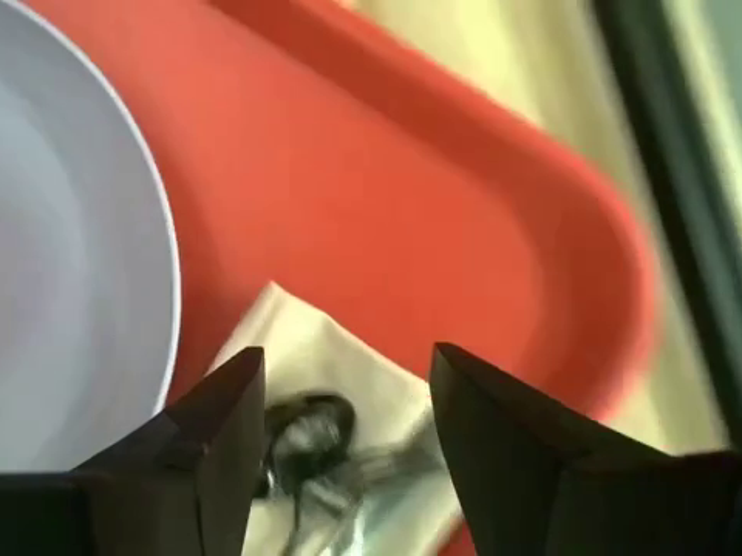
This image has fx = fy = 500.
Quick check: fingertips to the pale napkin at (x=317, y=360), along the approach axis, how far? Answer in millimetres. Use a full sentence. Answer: In the gripper's forward direction, the gap from the tips to the pale napkin measures 69 mm.
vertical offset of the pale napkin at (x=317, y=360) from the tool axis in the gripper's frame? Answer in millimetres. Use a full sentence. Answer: The TCP, moving up or down in the tool frame to center on the pale napkin at (x=317, y=360), needs to go 38 mm down.
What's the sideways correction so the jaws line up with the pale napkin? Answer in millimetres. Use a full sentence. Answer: The arm's lateral step to align the jaws with the pale napkin is 4 mm left.
